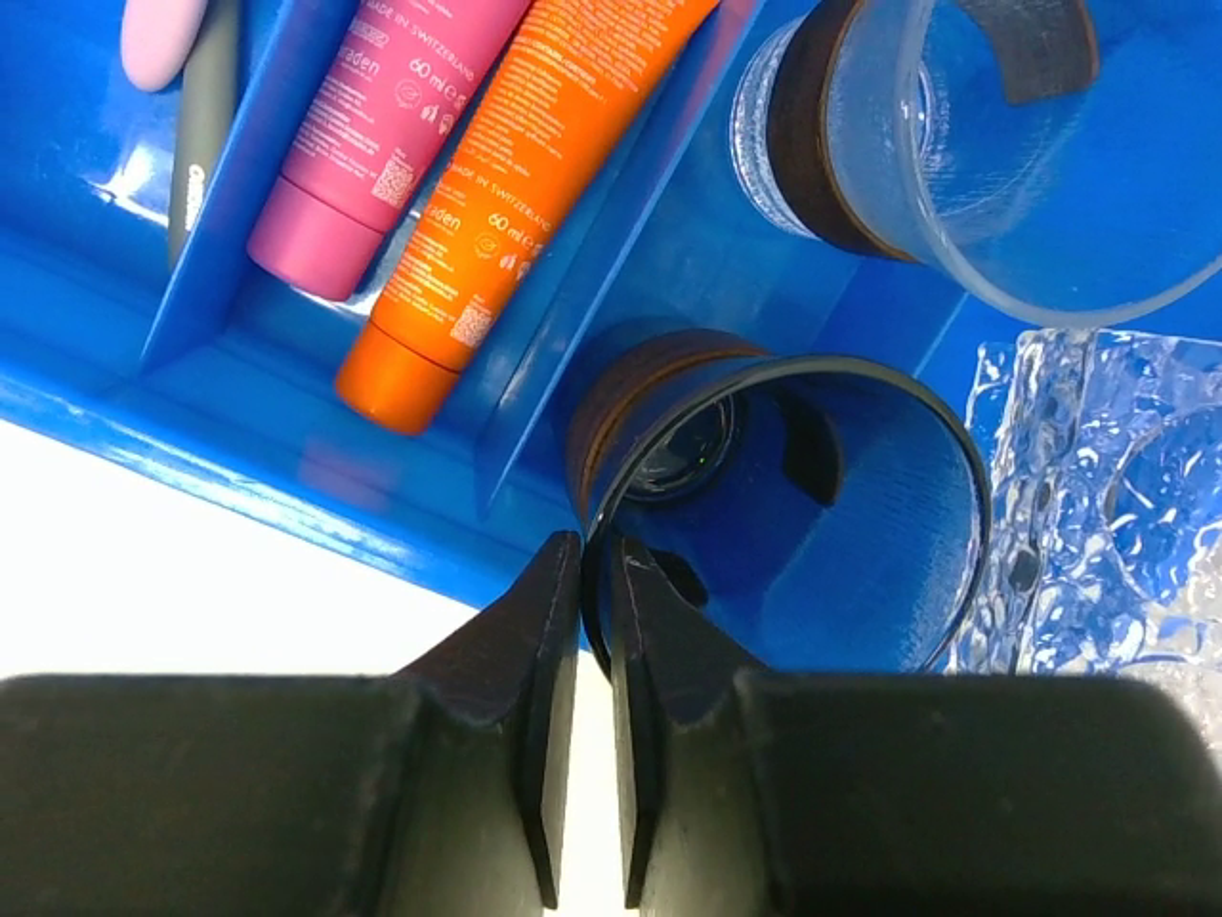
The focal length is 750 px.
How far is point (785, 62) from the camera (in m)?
0.179
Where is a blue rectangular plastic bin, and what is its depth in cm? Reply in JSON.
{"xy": [188, 373], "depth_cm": 17.3}
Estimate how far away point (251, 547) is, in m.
0.241
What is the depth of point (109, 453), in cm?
14.3
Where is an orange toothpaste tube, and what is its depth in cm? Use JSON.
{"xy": [583, 65], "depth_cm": 19.2}
